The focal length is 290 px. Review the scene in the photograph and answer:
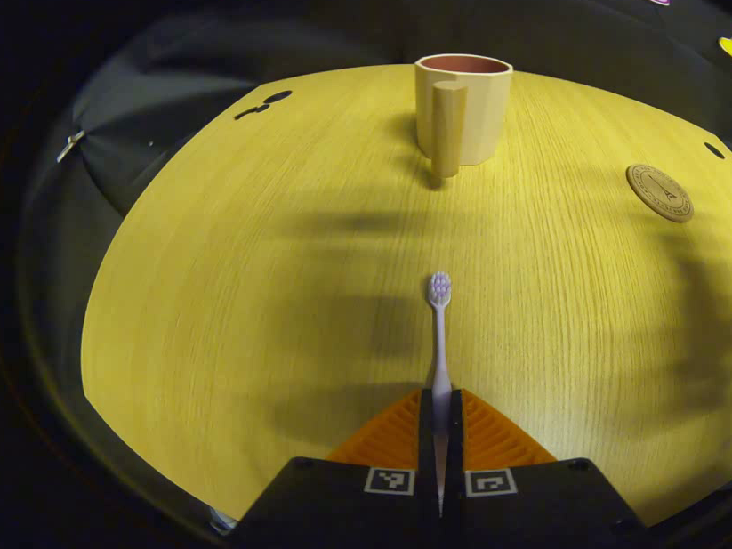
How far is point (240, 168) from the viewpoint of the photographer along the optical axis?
0.286 metres

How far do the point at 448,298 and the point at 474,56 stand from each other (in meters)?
0.233

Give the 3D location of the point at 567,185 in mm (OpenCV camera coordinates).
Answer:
(166, -88, 185)

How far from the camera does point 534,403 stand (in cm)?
11.9

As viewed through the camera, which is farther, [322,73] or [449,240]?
[322,73]

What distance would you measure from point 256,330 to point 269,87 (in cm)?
57.6

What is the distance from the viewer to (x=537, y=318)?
14.2cm

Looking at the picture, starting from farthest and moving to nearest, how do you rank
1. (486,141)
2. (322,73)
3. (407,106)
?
(322,73) → (407,106) → (486,141)

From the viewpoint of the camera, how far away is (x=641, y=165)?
0.179m

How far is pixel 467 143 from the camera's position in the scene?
0.196 meters

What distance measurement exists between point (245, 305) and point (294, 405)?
83 mm

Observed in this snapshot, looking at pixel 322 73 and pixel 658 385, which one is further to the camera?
pixel 322 73

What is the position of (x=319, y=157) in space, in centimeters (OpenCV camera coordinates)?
(-5.3, -13.1, 26.3)

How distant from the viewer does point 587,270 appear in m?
0.147

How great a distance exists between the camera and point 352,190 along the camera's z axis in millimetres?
226

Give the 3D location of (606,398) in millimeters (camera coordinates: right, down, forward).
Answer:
(130, 85, 105)

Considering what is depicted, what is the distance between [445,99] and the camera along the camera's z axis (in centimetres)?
13.4

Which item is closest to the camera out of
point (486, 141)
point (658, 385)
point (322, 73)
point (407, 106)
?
point (658, 385)

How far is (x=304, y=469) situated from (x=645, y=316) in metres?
0.213

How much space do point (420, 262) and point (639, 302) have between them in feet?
0.520

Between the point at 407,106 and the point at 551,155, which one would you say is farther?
the point at 407,106

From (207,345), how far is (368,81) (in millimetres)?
465

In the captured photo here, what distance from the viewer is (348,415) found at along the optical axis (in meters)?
0.141
